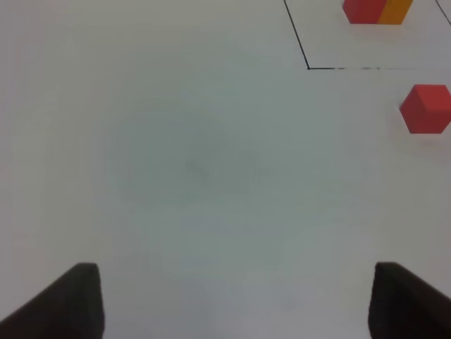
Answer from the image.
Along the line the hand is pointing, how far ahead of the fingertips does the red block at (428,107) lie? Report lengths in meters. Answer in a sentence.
The remaining forward travel before the fingers are even with the red block at (428,107) is 0.349 meters.

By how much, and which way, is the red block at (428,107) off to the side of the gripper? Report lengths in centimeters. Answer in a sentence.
Measured left/right from the fingertips, the red block at (428,107) sits 21.1 centimeters right.

